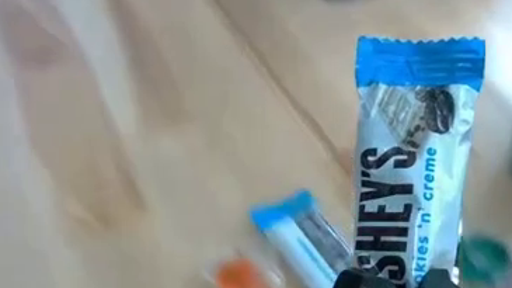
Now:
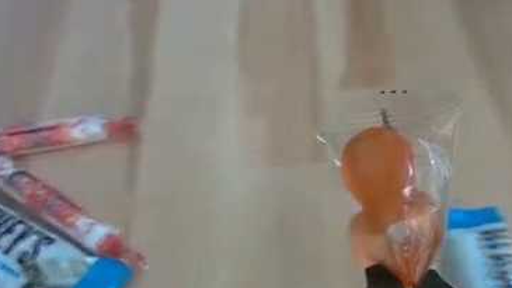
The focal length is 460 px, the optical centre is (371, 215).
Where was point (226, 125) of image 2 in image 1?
[41, 214]
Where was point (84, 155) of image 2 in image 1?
out of view
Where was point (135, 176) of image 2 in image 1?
out of view
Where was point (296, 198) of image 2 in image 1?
[128, 253]
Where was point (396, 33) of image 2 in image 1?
[179, 71]
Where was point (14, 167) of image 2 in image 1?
out of view
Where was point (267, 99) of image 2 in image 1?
[73, 175]
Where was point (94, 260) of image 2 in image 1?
out of view
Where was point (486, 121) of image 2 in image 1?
[281, 120]
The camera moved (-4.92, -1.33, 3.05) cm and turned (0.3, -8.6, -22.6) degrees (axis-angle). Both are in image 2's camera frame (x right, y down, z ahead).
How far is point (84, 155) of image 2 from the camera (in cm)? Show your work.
Match in image 1: out of view, so can't triangulate
Depth ≈ 20.4 cm
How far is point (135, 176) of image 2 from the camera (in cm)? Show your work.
Match in image 1: out of view, so can't triangulate
Depth ≈ 20.2 cm
